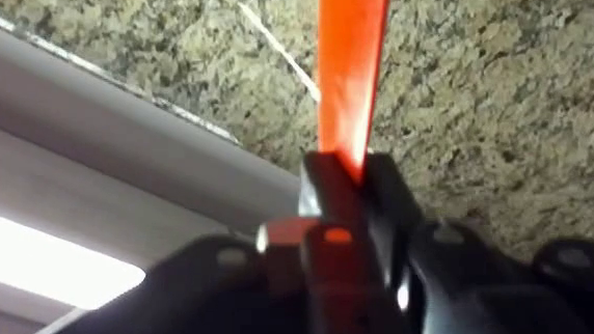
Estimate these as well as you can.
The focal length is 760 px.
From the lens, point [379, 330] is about 3.9 in away.
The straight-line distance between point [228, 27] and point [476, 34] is 6.3 in.
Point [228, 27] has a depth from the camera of 16.1 in.
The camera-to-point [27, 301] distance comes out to 10.9 in.
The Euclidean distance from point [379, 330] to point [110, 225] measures 9.6 in.
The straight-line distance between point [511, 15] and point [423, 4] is 2.5 in.
